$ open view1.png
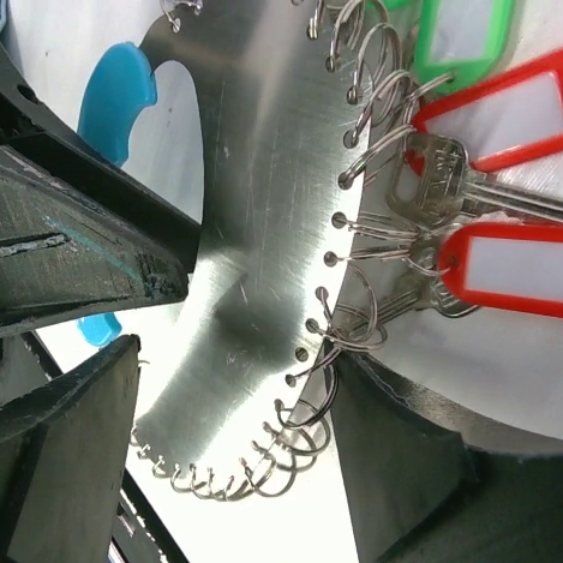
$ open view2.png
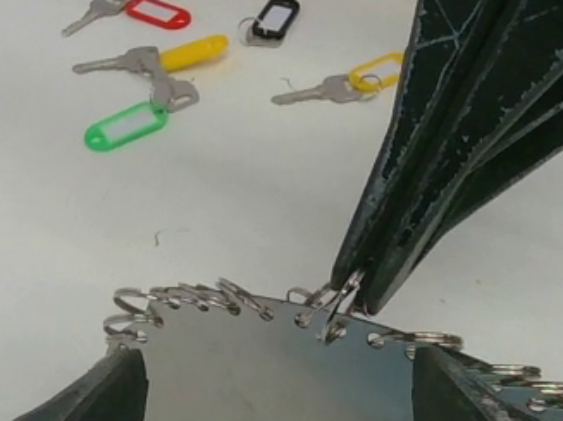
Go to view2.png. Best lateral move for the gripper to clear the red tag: right.
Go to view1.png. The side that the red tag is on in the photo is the right.
